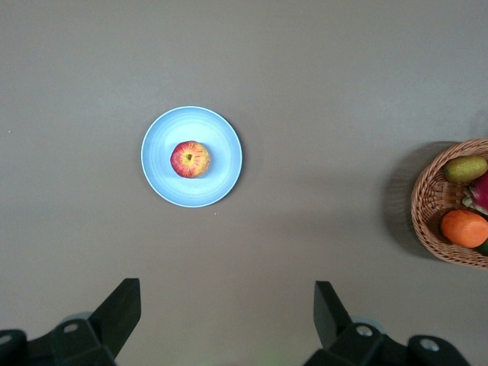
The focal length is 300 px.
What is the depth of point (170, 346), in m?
0.67
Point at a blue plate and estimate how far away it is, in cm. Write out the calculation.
Pixel: (184, 123)
Endpoints: (141, 156), (242, 156)
Apparent size = 242 - 141 = 101 px
Physical size: about 19.8 cm
Distance from the camera = focal length * physical size / apparent size = 300 * 19.8 / 101 = 58.8 cm
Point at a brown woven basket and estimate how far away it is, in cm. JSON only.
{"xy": [436, 196], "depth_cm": 59.4}
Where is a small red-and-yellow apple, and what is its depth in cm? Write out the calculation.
Pixel: (191, 156)
Endpoints: (170, 159), (210, 159)
Apparent size = 210 - 170 = 40 px
Physical size: about 7.2 cm
Distance from the camera = focal length * physical size / apparent size = 300 * 7.2 / 40 = 54.0 cm
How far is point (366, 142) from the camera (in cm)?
59.6
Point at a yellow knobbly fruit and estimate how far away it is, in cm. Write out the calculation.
Pixel: (461, 169)
Endpoints: (465, 155), (465, 181)
Apparent size = 181 - 155 = 26 px
Physical size: about 4.8 cm
Distance from the camera = focal length * physical size / apparent size = 300 * 4.8 / 26 = 55.4 cm
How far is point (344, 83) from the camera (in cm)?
57.8
